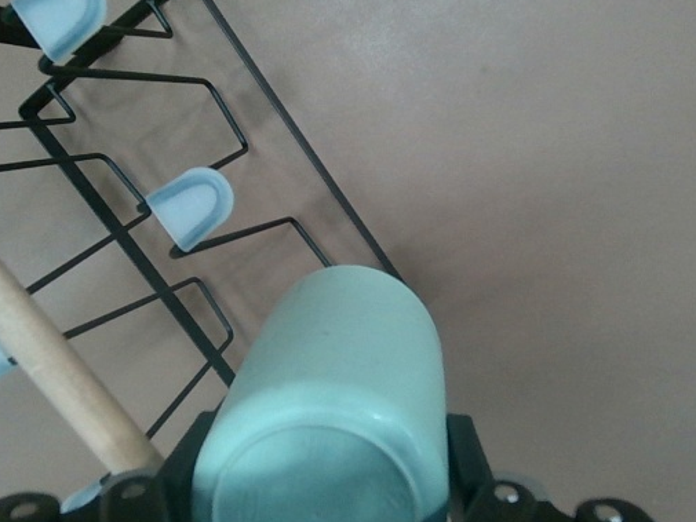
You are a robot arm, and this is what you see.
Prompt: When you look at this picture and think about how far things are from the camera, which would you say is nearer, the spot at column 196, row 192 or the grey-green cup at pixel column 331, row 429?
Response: grey-green cup at pixel column 331, row 429

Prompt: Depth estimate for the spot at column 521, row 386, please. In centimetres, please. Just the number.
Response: 32.6

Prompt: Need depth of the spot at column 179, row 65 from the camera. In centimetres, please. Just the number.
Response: 30.3

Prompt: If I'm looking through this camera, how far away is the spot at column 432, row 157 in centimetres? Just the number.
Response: 29.6

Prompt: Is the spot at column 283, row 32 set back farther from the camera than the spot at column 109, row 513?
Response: Yes.

